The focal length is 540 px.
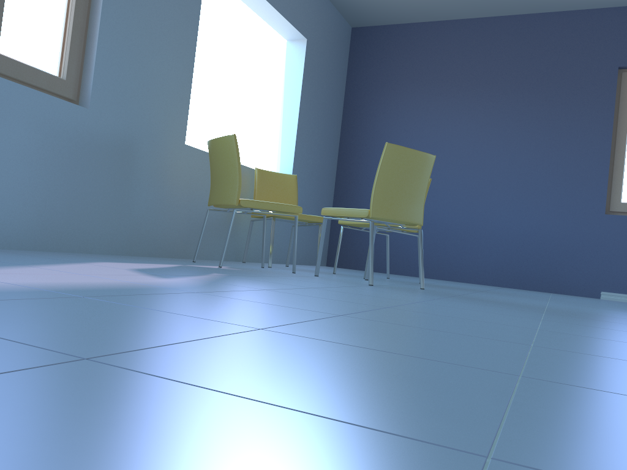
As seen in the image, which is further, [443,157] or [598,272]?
[443,157]

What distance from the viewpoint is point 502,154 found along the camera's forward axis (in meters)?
4.95

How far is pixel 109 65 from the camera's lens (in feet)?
9.09

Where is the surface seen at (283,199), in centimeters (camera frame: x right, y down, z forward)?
(-22, -26, 401)

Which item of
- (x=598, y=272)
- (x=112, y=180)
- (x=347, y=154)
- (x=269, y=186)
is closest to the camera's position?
(x=112, y=180)

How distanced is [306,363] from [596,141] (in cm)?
478

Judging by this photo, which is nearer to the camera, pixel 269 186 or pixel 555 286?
pixel 269 186

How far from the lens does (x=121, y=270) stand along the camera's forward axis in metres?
1.82

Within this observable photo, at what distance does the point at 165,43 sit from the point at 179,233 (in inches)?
44.4

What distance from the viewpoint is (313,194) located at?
16.9 feet

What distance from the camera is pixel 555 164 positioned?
15.6ft

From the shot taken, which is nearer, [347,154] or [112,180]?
[112,180]

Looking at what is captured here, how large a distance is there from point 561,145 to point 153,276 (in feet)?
13.6

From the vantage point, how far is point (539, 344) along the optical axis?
1.06 metres

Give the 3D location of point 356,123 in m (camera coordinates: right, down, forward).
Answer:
(0.44, -1.14, 5.56)

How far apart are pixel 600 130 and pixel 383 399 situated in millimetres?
4876

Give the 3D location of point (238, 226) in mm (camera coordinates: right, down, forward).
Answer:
(-553, -61, 4001)

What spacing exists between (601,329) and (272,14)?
363 cm

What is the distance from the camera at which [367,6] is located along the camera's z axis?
5.14 m

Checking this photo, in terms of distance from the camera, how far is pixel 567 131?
4.74 metres

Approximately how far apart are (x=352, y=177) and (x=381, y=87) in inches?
37.4

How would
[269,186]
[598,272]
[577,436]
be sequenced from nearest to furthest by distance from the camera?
1. [577,436]
2. [269,186]
3. [598,272]

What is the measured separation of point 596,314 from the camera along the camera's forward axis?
2.28 m
